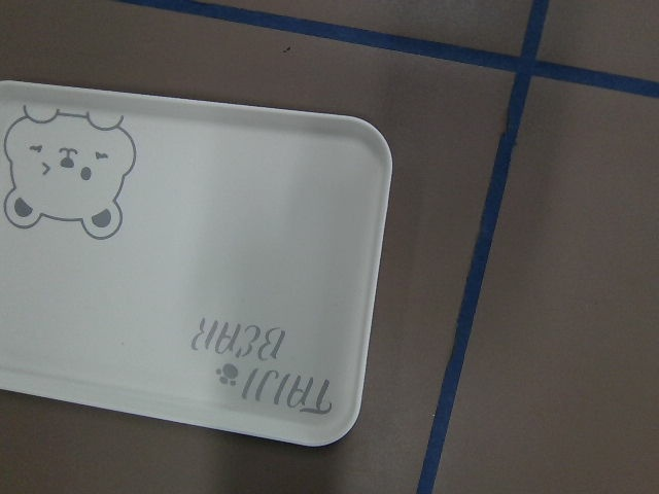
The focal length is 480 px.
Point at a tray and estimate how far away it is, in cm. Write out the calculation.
Location: (191, 244)
Opposite edges: (164, 418), (198, 101)
Size in the image = sqrt((198 - 164)^2 + (418 - 101)^2) = 319 px
Actual size: about 22.4 cm
Depth = focal length * actual size / size in the image = 480 * 22.4 / 319 = 33.7 cm
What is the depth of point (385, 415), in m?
0.327
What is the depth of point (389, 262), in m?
0.324
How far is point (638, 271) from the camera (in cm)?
30.9
